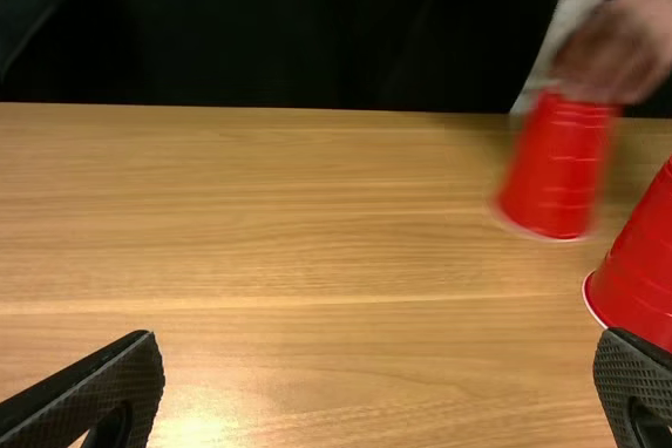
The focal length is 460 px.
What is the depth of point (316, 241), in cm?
37.0
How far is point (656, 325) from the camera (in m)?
0.289
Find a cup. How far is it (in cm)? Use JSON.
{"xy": [545, 201], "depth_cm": 38.6}
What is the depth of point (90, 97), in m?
0.615
